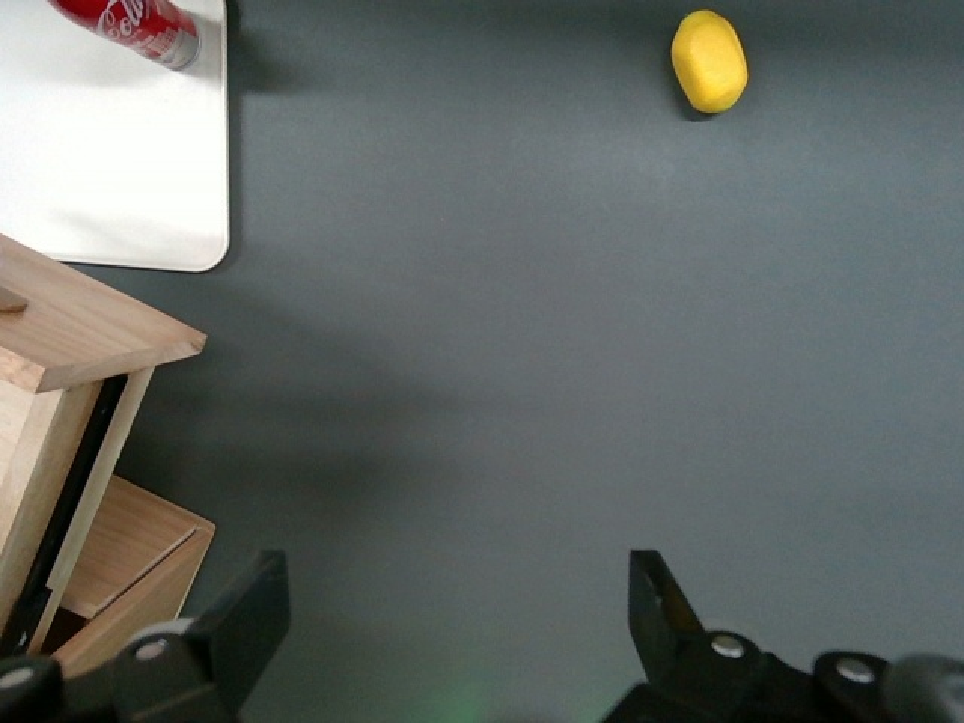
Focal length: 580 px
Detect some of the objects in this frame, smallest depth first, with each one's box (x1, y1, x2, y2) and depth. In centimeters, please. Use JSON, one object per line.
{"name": "yellow lemon", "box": [672, 9, 749, 113], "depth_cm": 48.3}
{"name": "wooden drawer cabinet", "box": [0, 235, 214, 673], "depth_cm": 49.5}
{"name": "white tray", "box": [0, 0, 229, 271], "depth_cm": 54.6}

